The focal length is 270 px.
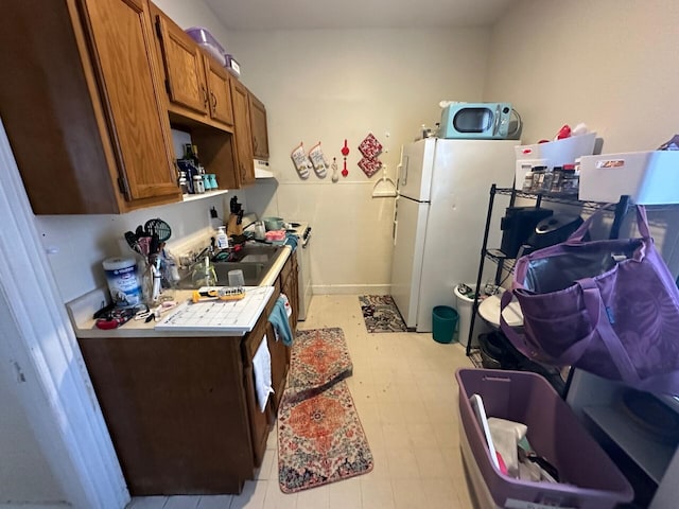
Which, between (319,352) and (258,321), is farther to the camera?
(319,352)

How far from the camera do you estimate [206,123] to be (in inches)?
60.0

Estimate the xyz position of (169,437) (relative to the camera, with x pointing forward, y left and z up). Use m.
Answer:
(1.18, 0.75, -0.81)

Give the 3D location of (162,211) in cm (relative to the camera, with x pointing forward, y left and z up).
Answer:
(163, 107, 26)

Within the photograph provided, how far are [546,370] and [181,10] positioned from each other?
3362 millimetres

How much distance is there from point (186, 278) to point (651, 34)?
259 centimetres

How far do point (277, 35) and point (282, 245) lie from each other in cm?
207

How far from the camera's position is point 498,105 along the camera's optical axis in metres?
2.03

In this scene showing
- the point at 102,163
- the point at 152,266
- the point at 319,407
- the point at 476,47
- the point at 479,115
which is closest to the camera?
the point at 102,163

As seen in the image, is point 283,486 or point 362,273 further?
point 362,273

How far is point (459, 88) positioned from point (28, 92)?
3.05 m

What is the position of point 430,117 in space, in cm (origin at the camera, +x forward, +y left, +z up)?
(274, -93, 140)

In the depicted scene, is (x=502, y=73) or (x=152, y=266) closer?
(x=152, y=266)

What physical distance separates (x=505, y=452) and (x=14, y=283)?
2.03 meters

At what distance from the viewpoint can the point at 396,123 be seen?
2764 millimetres

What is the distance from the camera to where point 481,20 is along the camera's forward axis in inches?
94.3

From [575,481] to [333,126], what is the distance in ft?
9.91

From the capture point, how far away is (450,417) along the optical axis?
1704mm

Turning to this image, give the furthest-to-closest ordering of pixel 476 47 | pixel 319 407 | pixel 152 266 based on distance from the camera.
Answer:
pixel 476 47
pixel 319 407
pixel 152 266

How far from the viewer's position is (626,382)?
3.04ft

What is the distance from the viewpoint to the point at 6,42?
781mm

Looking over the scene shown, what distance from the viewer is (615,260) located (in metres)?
1.06

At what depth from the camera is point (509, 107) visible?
2.02m
